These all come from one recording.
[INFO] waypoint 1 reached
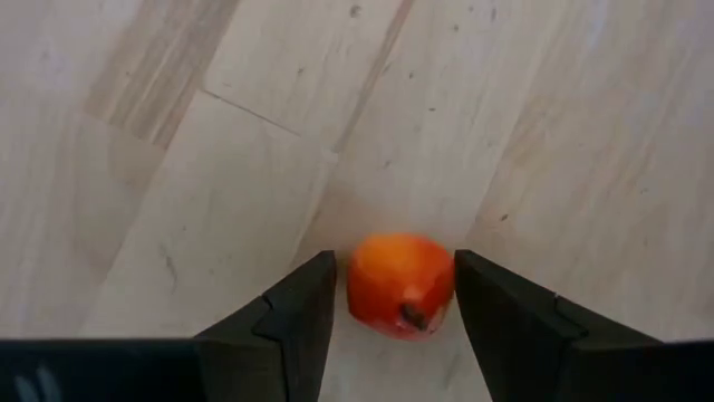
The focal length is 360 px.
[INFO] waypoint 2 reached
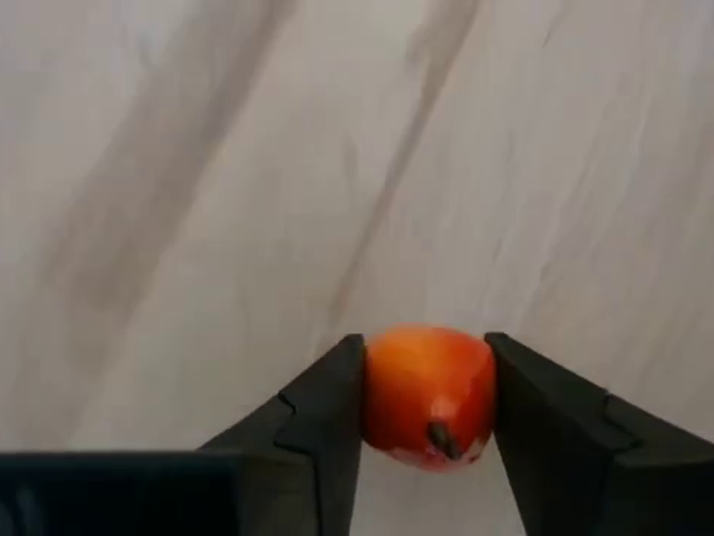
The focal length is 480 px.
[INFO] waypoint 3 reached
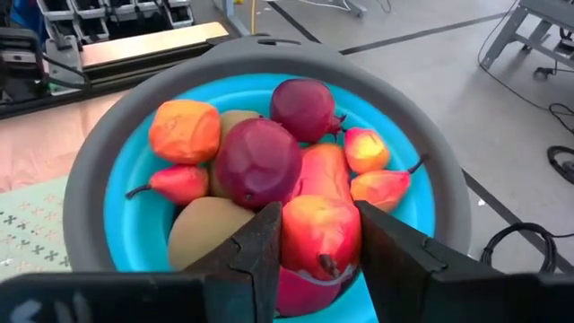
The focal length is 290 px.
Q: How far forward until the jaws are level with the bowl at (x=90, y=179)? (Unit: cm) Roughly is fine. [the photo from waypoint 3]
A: 3
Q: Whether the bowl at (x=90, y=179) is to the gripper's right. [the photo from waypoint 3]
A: No
